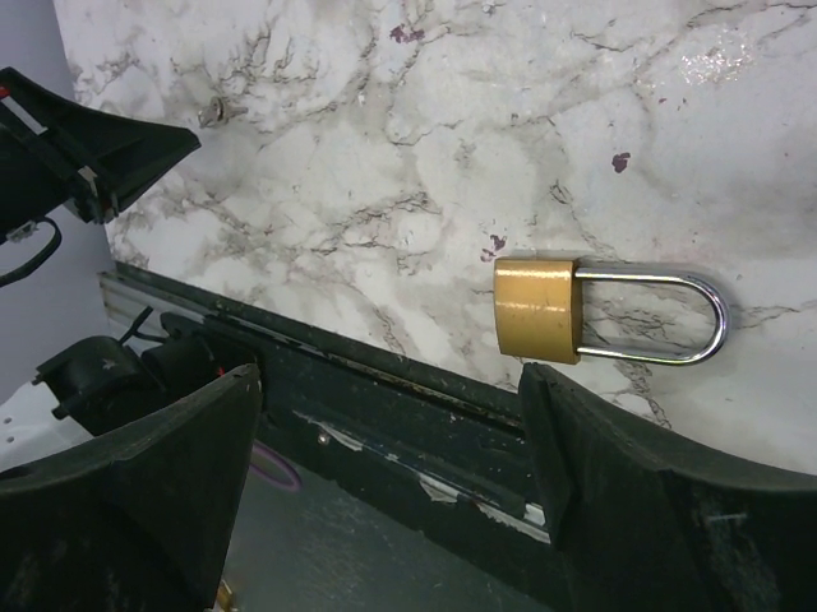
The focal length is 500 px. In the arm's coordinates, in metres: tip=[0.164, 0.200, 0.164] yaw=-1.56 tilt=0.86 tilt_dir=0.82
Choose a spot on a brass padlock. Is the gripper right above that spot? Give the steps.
Brass padlock: pixel (538, 292)
Where the gripper would land: (582, 278)
Gap right in the image ≈ -0.020 m
Gap up in the image ≈ -0.010 m
Image right, in the arm's axes = (cos(yaw), sin(yaw)) = (cos(-1.56), sin(-1.56)) = (0.011, -1.000)
Image up, in the arm's axes = (-sin(yaw), cos(yaw)) = (1.000, 0.011)
Move = gap right × image right + gap up × image up = -0.020 × (0.011, -1.000) + (-0.010) × (1.000, 0.011) = (-0.010, 0.020) m
New position = tip + move = (0.164, 0.200) + (-0.010, 0.020) = (0.154, 0.220) m
Distance to move = √((-0.010)² + 0.020²) = 0.022 m
Lined up (within 0.02 m)? 0.022 ≥ 0.02, so no
